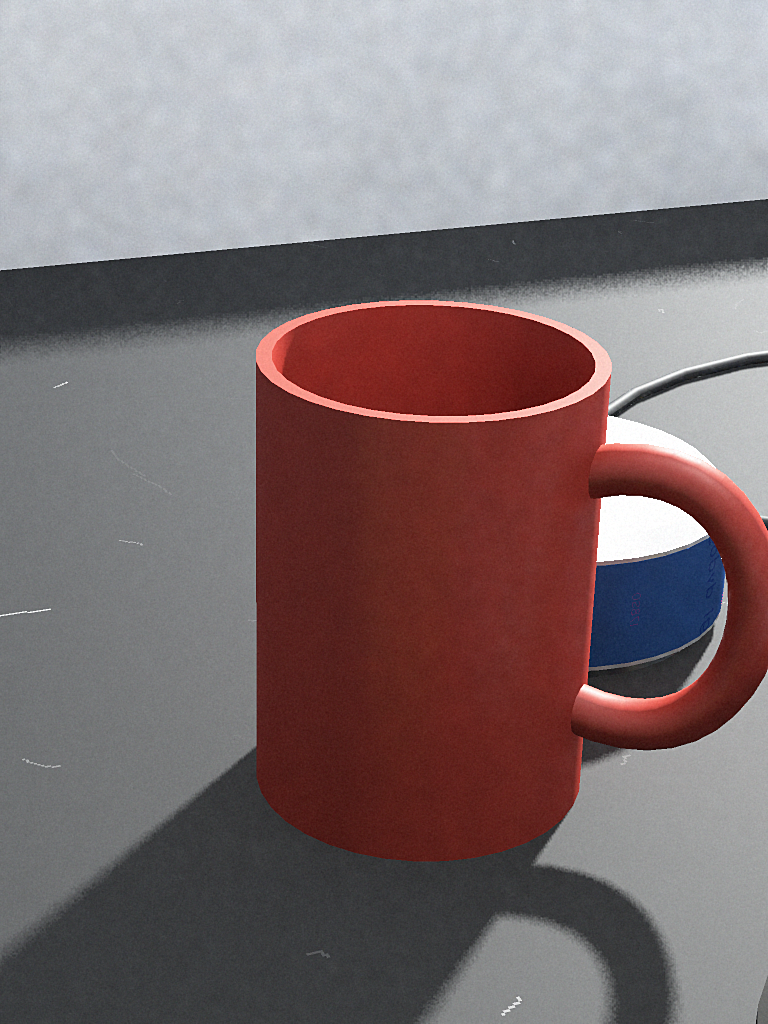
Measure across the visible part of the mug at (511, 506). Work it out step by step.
True size ≈ 10.6 cm
Endpoints: (511, 309), (511, 847)
Size in pixels = 847 - 309 = 538 px
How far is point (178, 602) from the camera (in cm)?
47.9
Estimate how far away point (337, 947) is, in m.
0.357
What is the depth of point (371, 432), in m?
0.348
